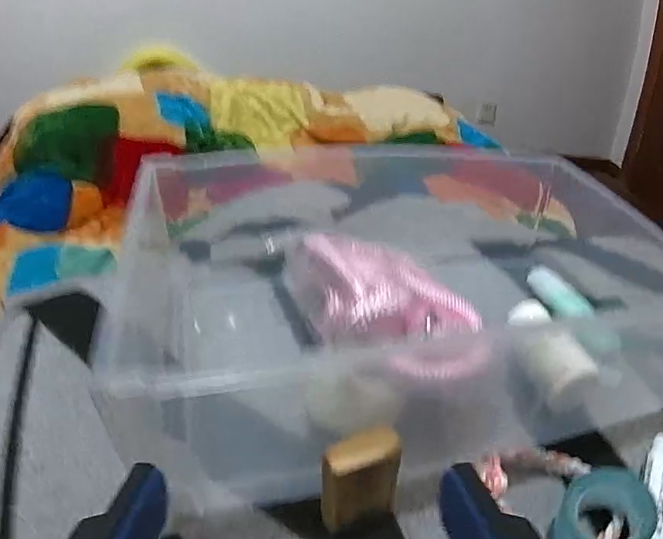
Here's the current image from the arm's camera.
depth to point (x=358, y=12) - 60.7 inches
d(the wooden block seen at (x=360, y=476), point (x=167, y=52)) - 64.2 inches
teal tape roll position in the image - (x=602, y=526)
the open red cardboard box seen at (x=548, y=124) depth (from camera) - Not in this picture
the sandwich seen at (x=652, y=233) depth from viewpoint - No sandwich in view
measured depth of point (x=333, y=39) - 62.4 inches
measured distance the mint bottle seen at (x=559, y=294) to point (x=32, y=324) - 12.0 inches
multicoloured quilt (x, y) - (x=87, y=159)
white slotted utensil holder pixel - Not in view
